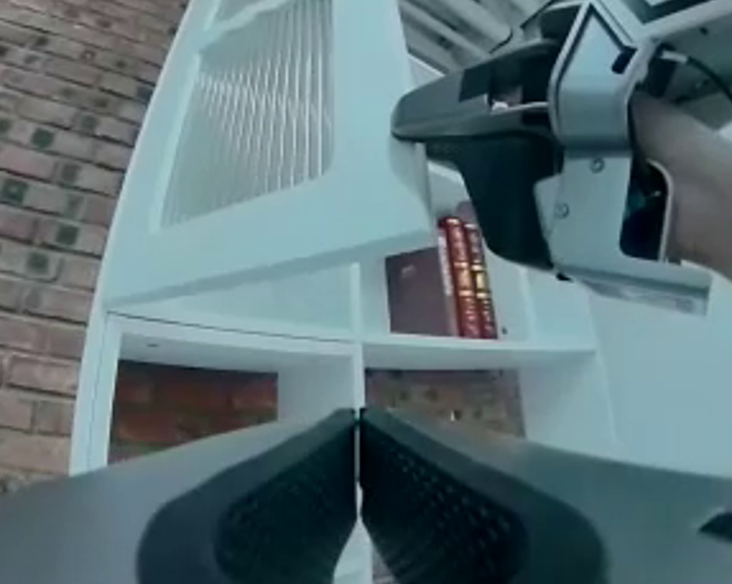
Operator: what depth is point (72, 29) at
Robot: Estimated at 60.4 centimetres.
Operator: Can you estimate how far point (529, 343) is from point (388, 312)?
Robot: Around 29.4 centimetres.
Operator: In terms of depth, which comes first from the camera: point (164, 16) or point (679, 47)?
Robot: Point (679, 47).
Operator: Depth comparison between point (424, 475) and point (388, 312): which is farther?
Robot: Point (388, 312), it's more distant.
